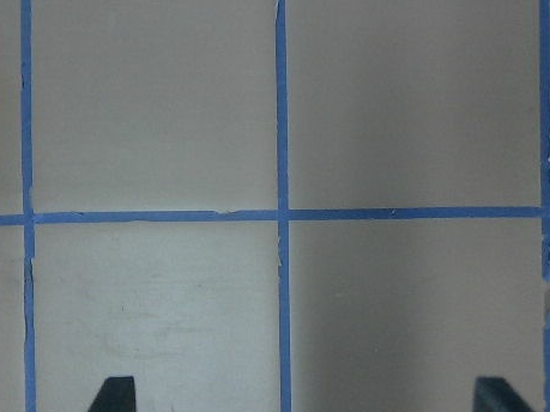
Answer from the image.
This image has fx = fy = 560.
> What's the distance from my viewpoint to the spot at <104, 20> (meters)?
0.500 meters.
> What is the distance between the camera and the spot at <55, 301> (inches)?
20.6 inches.
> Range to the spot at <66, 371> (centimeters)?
52.8 centimeters.
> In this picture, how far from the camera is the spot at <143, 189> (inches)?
20.2 inches.
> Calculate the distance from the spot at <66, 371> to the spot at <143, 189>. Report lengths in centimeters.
18.7 centimeters.
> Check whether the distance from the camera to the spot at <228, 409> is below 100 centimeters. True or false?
True.
